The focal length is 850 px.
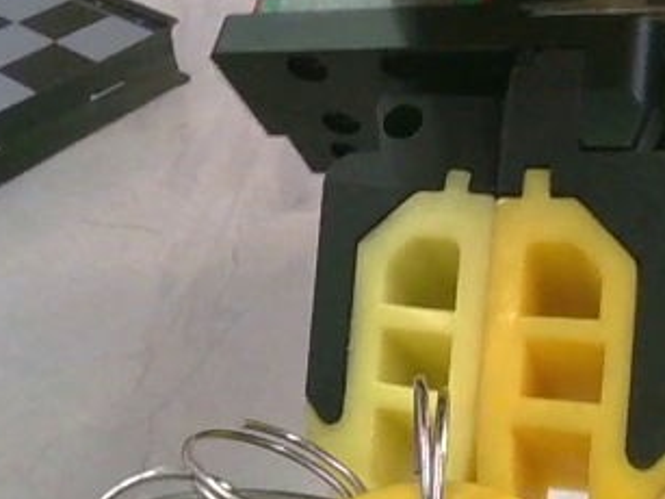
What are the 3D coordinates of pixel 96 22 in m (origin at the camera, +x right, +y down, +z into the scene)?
(-0.141, -0.137, 0.524)

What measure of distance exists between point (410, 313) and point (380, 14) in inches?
1.81

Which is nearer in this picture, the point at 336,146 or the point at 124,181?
the point at 336,146

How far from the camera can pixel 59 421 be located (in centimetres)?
35.4

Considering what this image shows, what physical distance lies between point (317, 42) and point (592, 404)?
0.067m

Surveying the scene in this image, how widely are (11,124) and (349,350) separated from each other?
390mm

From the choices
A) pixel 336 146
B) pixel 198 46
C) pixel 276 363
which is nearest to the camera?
pixel 336 146

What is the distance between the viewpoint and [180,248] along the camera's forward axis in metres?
0.427

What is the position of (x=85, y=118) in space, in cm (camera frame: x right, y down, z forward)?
(-13.9, -7.5, 49.6)

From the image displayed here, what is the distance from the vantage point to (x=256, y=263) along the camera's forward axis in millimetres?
415

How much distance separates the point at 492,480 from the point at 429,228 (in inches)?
1.35

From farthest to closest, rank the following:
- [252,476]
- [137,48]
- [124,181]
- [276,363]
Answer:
[137,48], [124,181], [276,363], [252,476]

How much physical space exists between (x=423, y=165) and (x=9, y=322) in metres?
0.323

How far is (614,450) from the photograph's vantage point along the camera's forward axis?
10.3 cm

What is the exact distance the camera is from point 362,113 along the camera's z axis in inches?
5.54

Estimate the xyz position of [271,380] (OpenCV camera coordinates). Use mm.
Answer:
(-24, 54, 361)

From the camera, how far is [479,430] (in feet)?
0.363

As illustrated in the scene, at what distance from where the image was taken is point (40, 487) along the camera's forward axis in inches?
13.09

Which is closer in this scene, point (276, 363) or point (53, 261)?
point (276, 363)

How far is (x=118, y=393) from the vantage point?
0.363 m

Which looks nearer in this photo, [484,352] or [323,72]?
[484,352]

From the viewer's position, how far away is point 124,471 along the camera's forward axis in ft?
1.098
